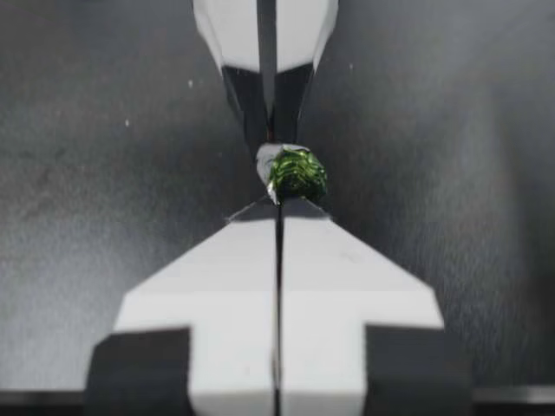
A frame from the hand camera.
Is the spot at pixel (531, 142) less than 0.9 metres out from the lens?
Yes.

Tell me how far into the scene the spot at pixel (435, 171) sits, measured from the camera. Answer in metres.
About 0.370 metres.

